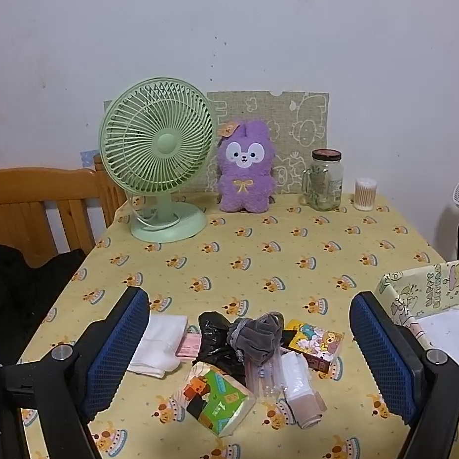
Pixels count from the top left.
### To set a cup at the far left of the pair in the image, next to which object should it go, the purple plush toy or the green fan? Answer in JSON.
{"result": "the green fan"}

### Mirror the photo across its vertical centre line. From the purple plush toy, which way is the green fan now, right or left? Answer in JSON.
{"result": "right"}

